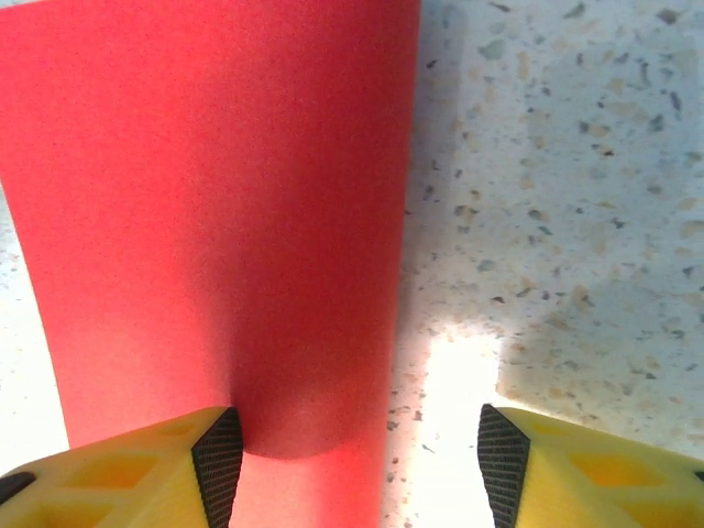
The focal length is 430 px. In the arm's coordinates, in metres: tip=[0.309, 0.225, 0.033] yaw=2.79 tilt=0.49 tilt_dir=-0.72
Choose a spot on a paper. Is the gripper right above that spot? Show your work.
Paper: pixel (221, 210)
Going straight down, the gripper lands at: (374, 409)
Offset right in the image ≈ -0.033 m
Offset up in the image ≈ 0.046 m
Image right, in the arm's axes = (cos(yaw), sin(yaw)) = (cos(2.79), sin(2.79)) = (-0.939, 0.344)
Image up, in the arm's axes = (-sin(yaw), cos(yaw)) = (-0.344, -0.939)
Move = offset right × image right + offset up × image up = -0.033 × (-0.939, 0.344) + 0.046 × (-0.344, -0.939) = (0.015, -0.055) m
Goal = tip + move = (0.309, 0.225) + (0.015, -0.055) = (0.324, 0.170) m
Length of the move = √(0.015² + (-0.055)²) = 0.057 m
Lined up (within 0.02 m)? 0.057 ≥ 0.02, so no
